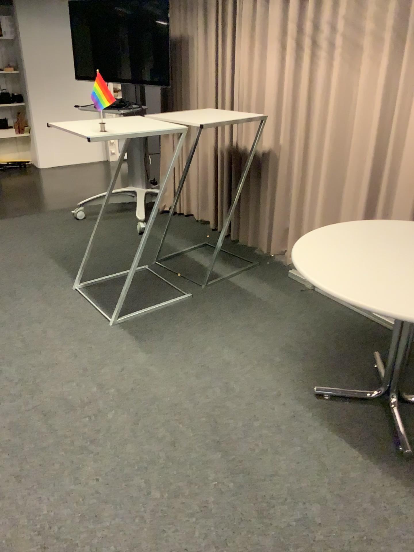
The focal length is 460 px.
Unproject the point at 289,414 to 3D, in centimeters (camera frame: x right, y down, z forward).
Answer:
(37, 65, 206)

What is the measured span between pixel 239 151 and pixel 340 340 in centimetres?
183

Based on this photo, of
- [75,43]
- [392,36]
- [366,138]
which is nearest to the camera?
[392,36]

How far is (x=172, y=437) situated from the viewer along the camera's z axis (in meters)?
1.94

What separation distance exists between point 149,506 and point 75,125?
2.12 m

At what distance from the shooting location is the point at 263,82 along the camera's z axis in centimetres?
321

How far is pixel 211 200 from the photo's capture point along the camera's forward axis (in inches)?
163

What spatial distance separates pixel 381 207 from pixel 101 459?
2050 millimetres

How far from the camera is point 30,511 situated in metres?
1.63

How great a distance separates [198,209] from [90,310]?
1.75 meters

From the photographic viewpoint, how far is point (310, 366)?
238 centimetres

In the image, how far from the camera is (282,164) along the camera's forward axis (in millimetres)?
3268

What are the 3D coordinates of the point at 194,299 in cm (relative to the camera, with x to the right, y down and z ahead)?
(-8, 20, 302)

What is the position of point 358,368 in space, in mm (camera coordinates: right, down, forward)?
(785, 510, 2365)

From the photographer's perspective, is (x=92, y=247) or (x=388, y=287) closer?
(x=388, y=287)

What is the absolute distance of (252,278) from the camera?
3324mm

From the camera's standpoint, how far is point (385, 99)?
2.53 meters

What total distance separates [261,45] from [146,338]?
2138mm

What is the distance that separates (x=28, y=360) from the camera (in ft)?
7.94

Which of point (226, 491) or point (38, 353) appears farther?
point (38, 353)

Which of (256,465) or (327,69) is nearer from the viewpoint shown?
(256,465)

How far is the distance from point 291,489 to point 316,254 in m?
0.91

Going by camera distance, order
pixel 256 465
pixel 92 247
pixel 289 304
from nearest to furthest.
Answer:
pixel 256 465 → pixel 289 304 → pixel 92 247
